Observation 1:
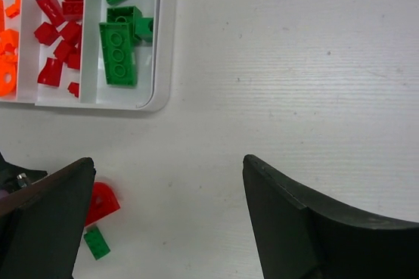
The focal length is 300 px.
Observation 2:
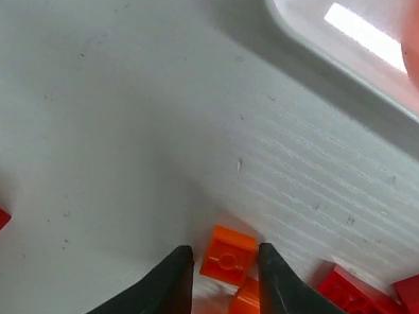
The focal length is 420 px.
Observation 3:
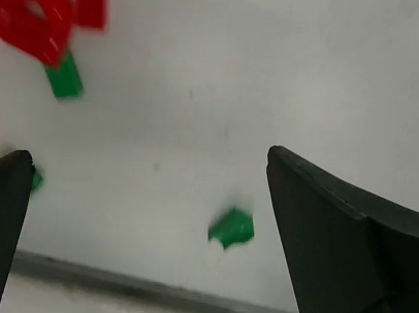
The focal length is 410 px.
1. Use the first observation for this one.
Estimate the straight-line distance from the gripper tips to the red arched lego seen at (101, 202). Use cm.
19.6
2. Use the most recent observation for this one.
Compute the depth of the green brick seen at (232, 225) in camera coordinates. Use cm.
29.3
